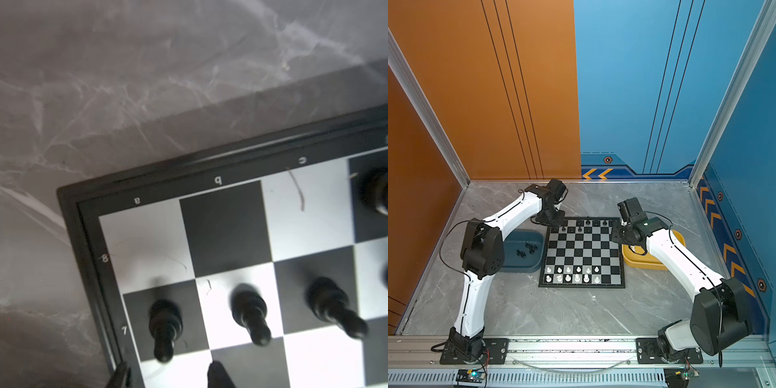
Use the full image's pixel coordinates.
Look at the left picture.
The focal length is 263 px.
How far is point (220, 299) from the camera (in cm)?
12.3
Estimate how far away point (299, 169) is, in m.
0.11
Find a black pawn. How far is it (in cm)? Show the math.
Position in the image: (164, 322)
Endpoints: (165, 298), (165, 363)
Apparent size = 363 − 298 = 65 px
Physical size ≈ 2.7 cm
Depth = focal length × physical size / apparent size = 263 × 2.7 / 65 = 10.9 cm
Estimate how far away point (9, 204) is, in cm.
13.8
